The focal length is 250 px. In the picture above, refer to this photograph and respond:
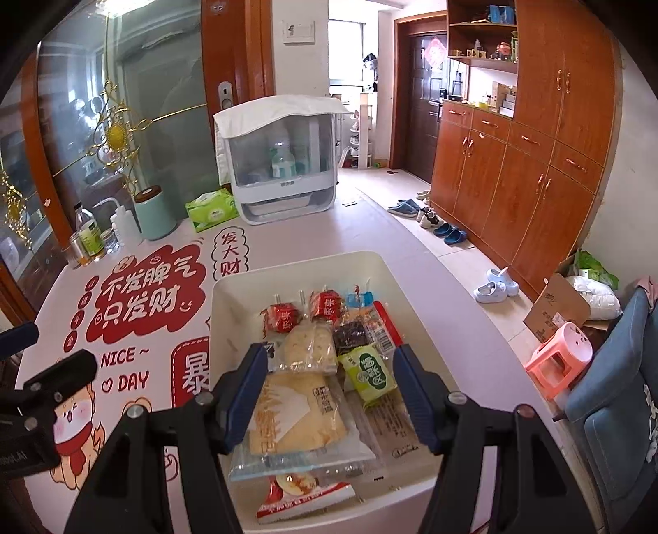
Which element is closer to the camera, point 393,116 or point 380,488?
point 380,488

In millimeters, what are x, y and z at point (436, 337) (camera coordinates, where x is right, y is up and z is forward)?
(158, -81, 343)

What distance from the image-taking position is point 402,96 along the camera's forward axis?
2.27 m

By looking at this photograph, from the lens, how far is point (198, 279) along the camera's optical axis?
444 mm

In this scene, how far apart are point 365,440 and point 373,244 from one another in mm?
387

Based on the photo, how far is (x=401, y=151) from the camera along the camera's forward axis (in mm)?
2778

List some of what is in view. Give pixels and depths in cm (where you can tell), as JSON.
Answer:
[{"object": "white covered appliance", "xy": [284, 165], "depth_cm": 50.4}, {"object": "white rectangular bin", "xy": [295, 262]}, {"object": "green packet", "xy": [371, 372], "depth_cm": 24.4}, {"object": "blue chair", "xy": [617, 411]}, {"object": "pink stool", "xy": [561, 357]}, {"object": "dark bar", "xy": [349, 334], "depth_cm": 29.3}]

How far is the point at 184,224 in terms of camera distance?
60.8 cm

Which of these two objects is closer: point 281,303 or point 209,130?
point 281,303

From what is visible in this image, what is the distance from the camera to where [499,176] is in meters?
1.26

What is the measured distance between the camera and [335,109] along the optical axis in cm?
44.7

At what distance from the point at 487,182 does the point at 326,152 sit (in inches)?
56.96

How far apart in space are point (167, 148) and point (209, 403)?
73.1 centimetres

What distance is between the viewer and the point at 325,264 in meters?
0.35

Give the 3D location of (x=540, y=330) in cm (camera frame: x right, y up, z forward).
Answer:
(120.1, -27.5, 103.6)

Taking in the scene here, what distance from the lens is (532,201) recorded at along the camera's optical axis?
1087mm

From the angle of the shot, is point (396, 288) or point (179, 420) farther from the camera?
point (396, 288)

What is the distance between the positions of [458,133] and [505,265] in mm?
1020
